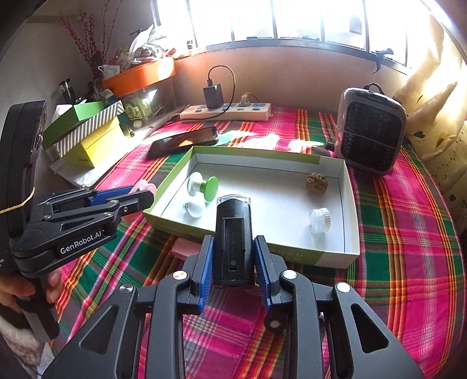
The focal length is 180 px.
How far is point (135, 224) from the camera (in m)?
0.233
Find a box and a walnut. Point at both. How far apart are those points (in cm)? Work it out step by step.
Box: at (256, 156), depth ≈ 26.3 cm
Walnut: at (316, 182), depth ≈ 21.2 cm
Offset across the image ≈ 8.3 cm
Depth offset = 26.3 - 21.2 = 5.1 cm
Total distance = √(offset across the image² + depth offset²) = √(8.3² + 5.1²) = 9.7 cm
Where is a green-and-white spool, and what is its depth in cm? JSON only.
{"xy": [203, 183], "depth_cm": 22.7}
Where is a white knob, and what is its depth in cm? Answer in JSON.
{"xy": [195, 208], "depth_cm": 21.1}
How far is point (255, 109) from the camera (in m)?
0.405
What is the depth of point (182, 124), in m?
0.472
